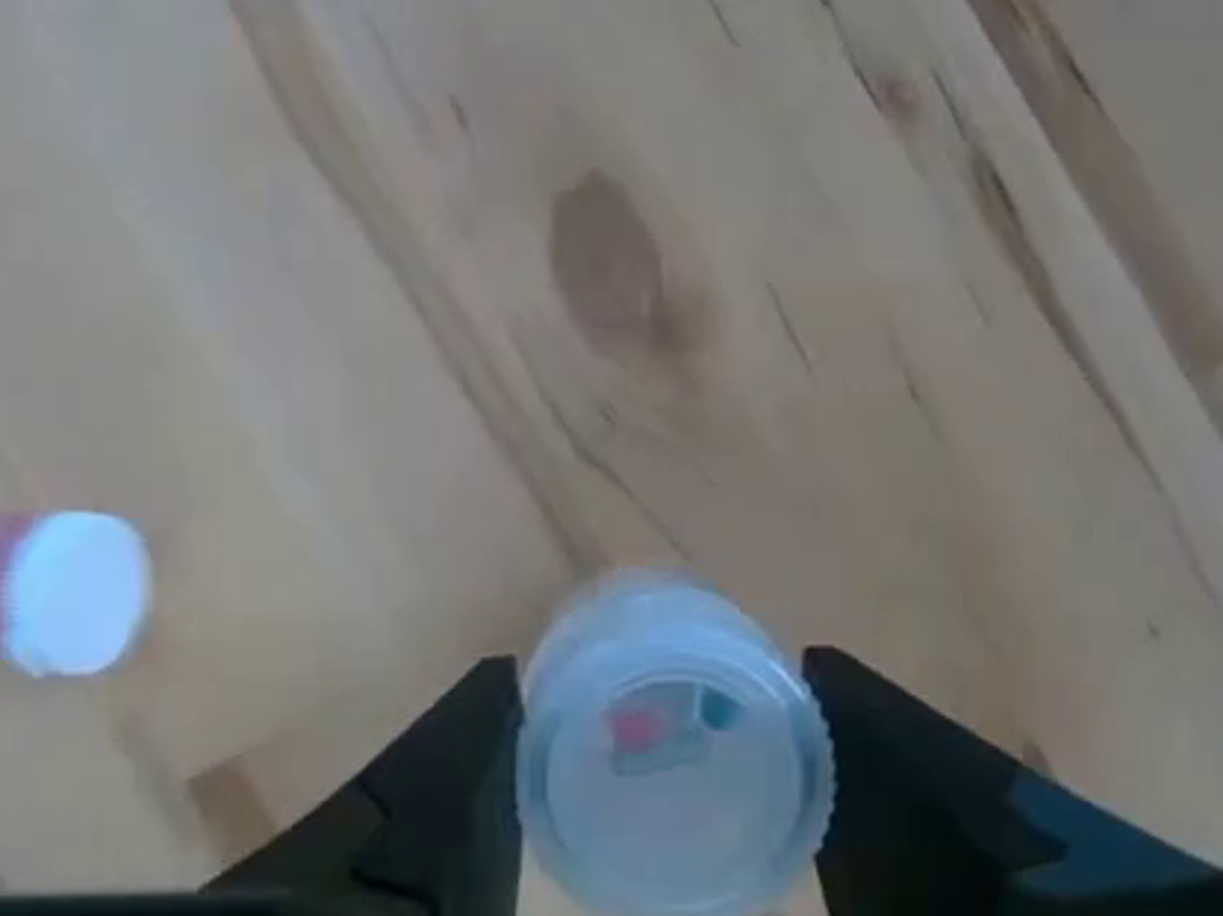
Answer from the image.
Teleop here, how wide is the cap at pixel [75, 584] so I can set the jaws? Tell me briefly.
The width of the cap at pixel [75, 584] is 23 millimeters.
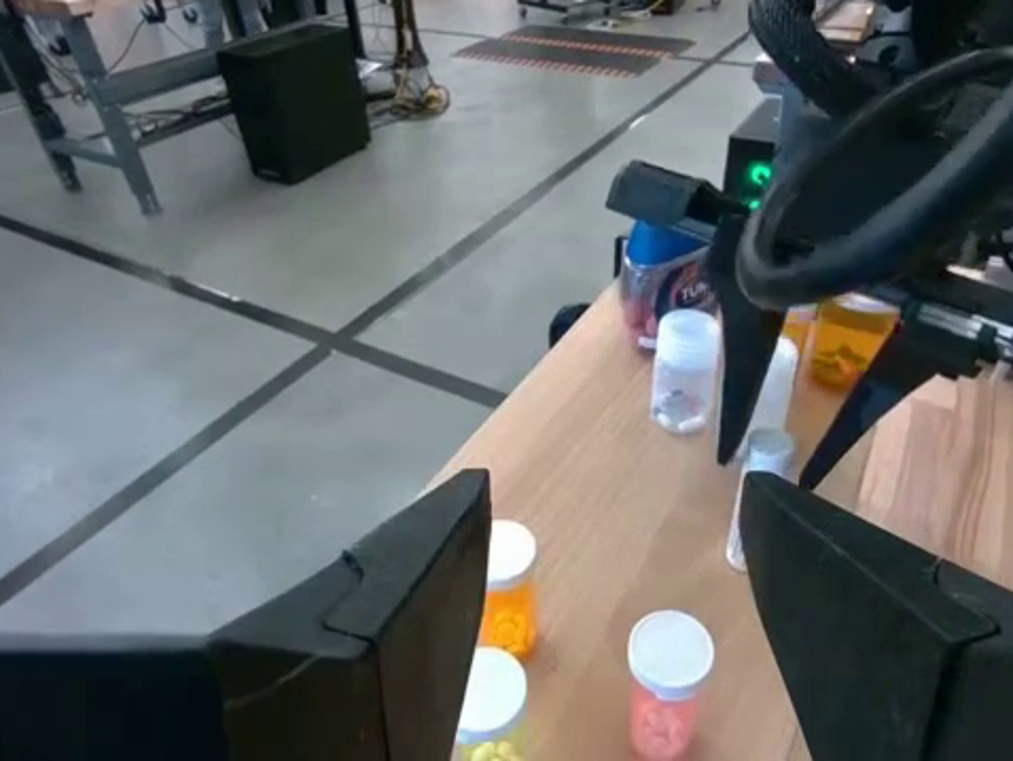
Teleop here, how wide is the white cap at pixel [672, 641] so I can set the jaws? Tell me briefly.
The width of the white cap at pixel [672, 641] is 26 millimeters.
